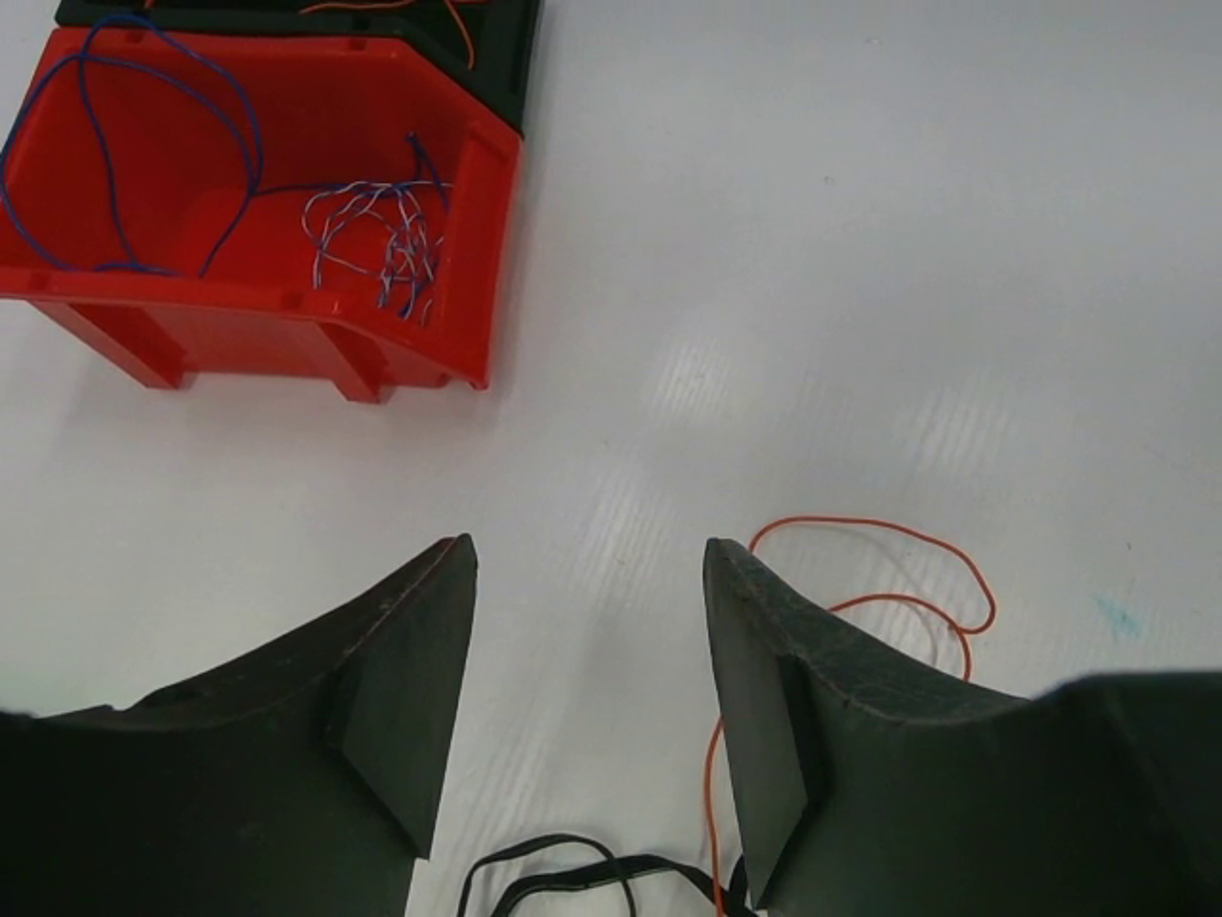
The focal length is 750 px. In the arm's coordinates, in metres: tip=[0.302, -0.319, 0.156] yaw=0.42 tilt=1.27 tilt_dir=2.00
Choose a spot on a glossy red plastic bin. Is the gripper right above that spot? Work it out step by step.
Glossy red plastic bin: pixel (337, 100)
Going straight down, the gripper lands at: (621, 652)
Gap right in the image ≈ -0.109 m
Gap up in the image ≈ 0.211 m
Image right, in the arm's axes = (cos(yaw), sin(yaw)) = (cos(0.42), sin(0.42)) = (0.913, 0.408)
Image up, in the arm's axes = (-sin(yaw), cos(yaw)) = (-0.408, 0.913)
Move = gap right · image right + gap up · image up = -0.109 · (0.913, 0.408) + 0.211 · (-0.408, 0.913) = (-0.186, 0.148) m
Target = tip + move = (0.302, -0.319) + (-0.186, 0.148) = (0.116, -0.171) m
Distance to move = √((-0.186)² + 0.148²) = 0.238 m
Lined up (within 0.02 m)? 0.238 ≥ 0.02, so no
